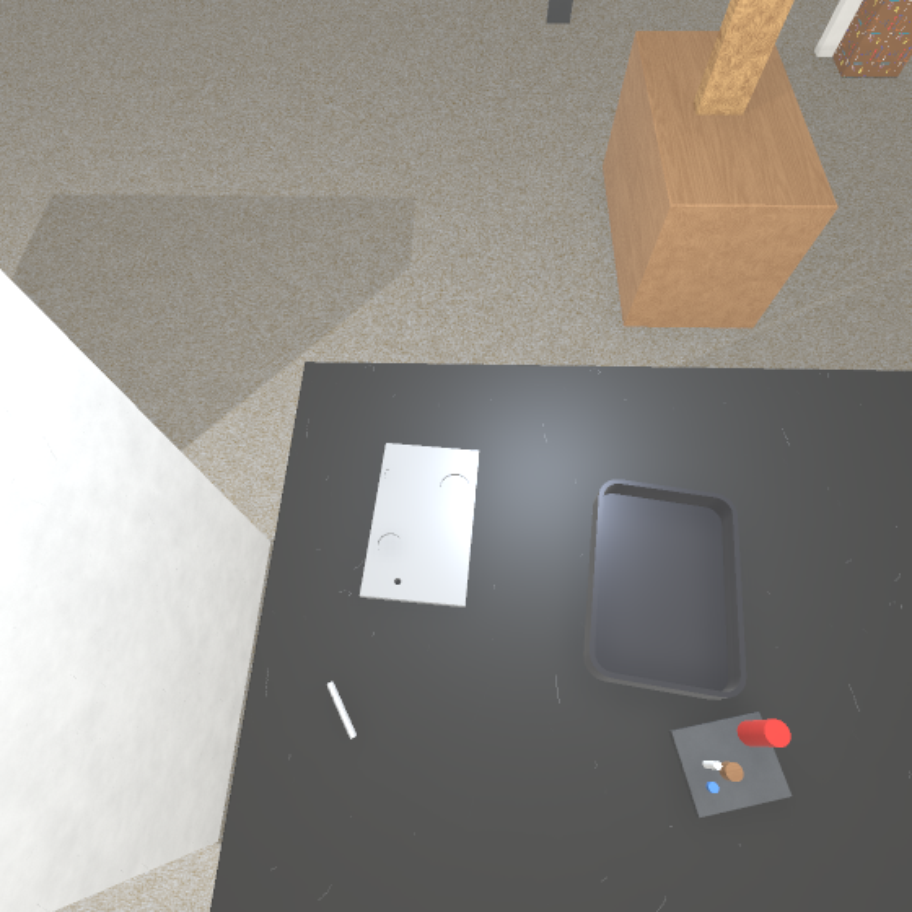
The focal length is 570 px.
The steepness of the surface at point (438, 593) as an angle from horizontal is 1°.
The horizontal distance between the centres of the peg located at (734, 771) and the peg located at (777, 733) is 4 cm.
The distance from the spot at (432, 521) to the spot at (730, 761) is 40 cm.
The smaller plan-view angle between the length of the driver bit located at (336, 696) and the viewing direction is 28°.
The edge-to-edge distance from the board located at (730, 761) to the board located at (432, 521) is 25 cm.
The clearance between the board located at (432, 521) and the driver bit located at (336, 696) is 9 cm.
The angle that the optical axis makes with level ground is 64°.
